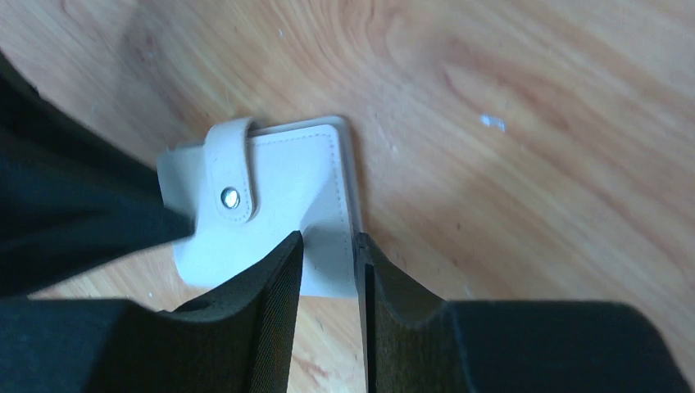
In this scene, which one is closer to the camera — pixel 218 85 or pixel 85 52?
pixel 218 85

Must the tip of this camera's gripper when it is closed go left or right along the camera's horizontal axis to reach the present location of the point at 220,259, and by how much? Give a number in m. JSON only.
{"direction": "left", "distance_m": 0.055}

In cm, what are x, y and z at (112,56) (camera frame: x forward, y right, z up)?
(20.4, -13.5, 8.0)

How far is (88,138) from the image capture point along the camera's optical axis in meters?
0.164

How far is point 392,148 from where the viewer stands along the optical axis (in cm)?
14.2

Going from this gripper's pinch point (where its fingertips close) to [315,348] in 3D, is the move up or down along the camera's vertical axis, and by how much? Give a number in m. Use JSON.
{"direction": "down", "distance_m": 0.060}

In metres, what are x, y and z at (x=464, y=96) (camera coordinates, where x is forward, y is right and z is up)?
(0.126, 0.043, 0.035)

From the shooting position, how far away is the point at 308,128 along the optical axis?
0.142 metres

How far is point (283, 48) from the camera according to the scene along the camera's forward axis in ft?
0.507

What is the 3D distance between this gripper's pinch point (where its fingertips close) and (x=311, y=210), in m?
0.015

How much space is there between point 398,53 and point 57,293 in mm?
328

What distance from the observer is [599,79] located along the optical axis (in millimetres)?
109

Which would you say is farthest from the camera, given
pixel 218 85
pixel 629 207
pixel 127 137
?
pixel 127 137

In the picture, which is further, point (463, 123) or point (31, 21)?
point (31, 21)

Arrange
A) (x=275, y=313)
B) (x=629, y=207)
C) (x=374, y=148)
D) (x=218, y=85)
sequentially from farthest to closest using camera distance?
(x=218, y=85) → (x=374, y=148) → (x=629, y=207) → (x=275, y=313)

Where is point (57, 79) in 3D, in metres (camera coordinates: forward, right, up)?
(0.232, -0.190, 0.076)

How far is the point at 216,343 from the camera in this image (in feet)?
0.164

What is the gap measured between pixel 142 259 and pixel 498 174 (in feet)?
0.725

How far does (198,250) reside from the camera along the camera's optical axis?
0.585 ft

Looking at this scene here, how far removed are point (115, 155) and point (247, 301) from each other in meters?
0.141

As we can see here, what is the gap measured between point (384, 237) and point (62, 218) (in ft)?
0.428

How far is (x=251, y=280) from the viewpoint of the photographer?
3.58 inches

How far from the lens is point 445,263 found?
142 mm

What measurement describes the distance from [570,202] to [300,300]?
12.6 centimetres

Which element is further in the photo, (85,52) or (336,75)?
(85,52)

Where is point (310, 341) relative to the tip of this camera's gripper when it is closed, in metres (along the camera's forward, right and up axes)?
(0.032, -0.012, -0.056)

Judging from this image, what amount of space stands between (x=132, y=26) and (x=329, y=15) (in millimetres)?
123
